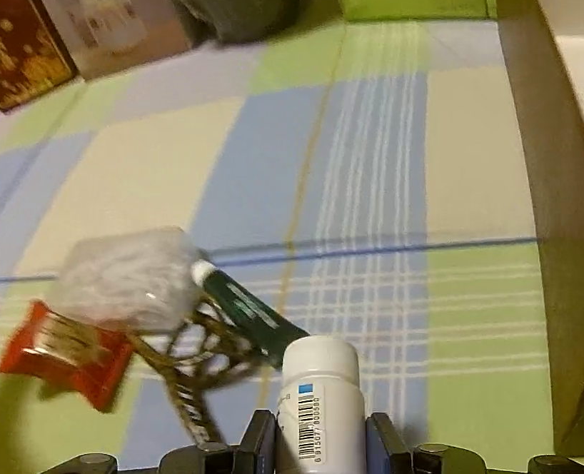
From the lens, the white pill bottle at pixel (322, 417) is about 13 centimetres away.
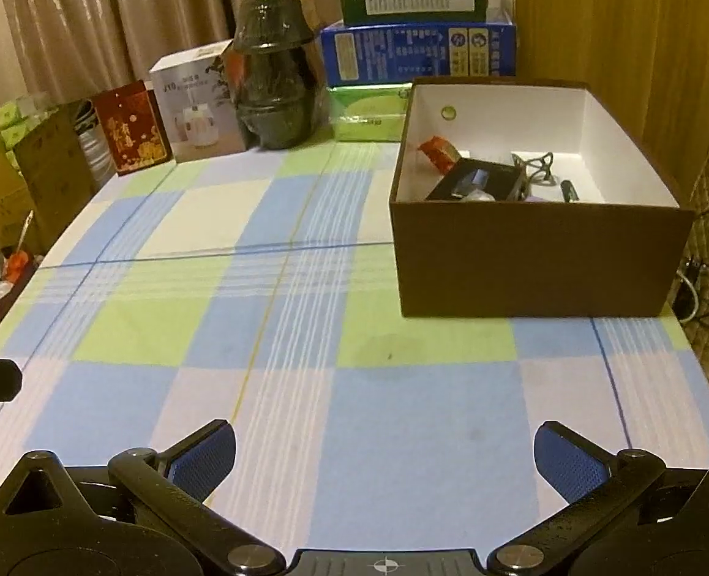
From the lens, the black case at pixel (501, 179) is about 48 centimetres away.
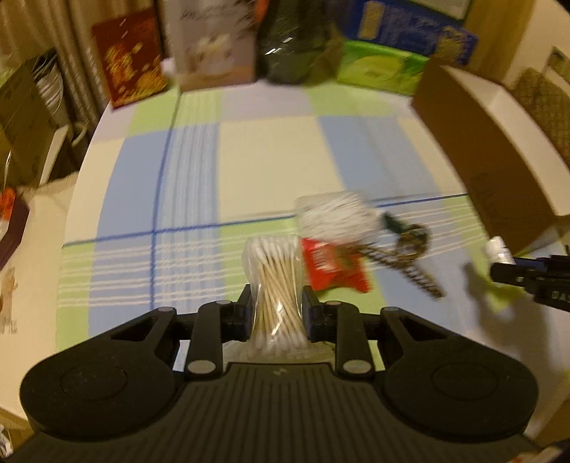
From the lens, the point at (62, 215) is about 55 centimetres away.
